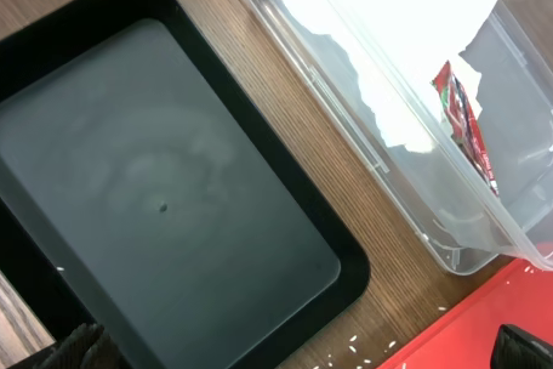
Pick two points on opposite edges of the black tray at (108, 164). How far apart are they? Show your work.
Actual size ≈ 20.8 cm
Opposite edges: (17, 289), (257, 109)
Size in pixels = sqrt((257 - 17)^2 + (289 - 109)^2) = 300 px
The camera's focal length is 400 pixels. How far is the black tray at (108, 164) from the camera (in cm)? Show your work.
Depth = focal length * actual size / size in pixels = 400 * 20.8 / 300 = 27.7 cm
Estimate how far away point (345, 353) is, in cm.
30.6
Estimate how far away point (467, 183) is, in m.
0.23
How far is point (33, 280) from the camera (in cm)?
26.5
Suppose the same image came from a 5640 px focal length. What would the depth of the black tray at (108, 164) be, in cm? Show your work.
Depth = focal length * actual size / size in pixels = 5640 * 20.8 / 300 = 391.0 cm
